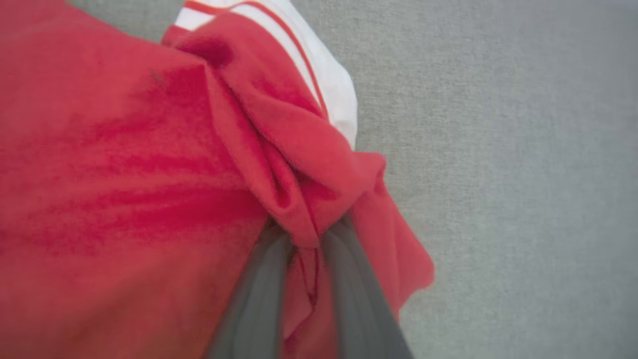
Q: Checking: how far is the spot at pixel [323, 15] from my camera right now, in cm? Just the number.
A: 14.4
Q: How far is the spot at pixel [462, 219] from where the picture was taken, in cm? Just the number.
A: 14.4
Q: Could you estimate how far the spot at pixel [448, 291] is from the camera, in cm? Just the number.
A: 13.9
